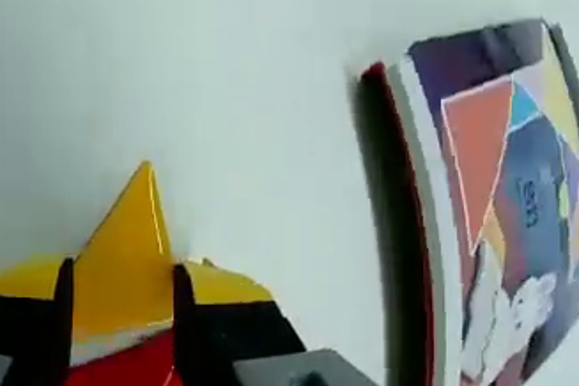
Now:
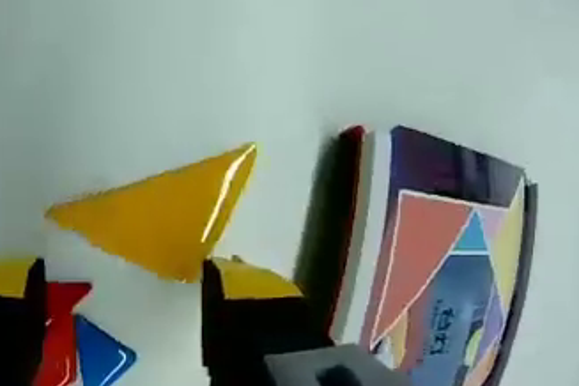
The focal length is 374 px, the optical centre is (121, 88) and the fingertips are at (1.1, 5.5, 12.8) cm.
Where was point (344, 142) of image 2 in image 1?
[368, 82]
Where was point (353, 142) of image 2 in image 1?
[377, 80]
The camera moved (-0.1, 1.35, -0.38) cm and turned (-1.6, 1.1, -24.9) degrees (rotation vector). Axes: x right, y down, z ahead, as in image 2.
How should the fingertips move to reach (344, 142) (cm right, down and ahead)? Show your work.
Same point in image 1: (368, 82)
Lens distortion: too large to triangulate
Estimated depth ≈ 13.9 cm
Right of the camera ≈ 9.6 cm
Down from the camera ≈ 2.3 cm
From the fingertips = (right, down, depth) - fingertips = (9.6, 2.3, 13.9) - (1.1, 5.5, 12.8) = (8.5, -3.2, 1.1) cm
Between the fingers? no
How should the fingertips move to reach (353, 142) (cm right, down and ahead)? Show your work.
Same point in image 1: (377, 80)
Lens distortion: too large to triangulate
Estimated depth ≈ 13.7 cm
Right of the camera ≈ 9.9 cm
Down from the camera ≈ 2.3 cm
From the fingertips = (right, down, depth) - fingertips = (9.9, 2.3, 13.7) - (1.1, 5.5, 12.8) = (8.8, -3.2, 0.9) cm
Between the fingers? no
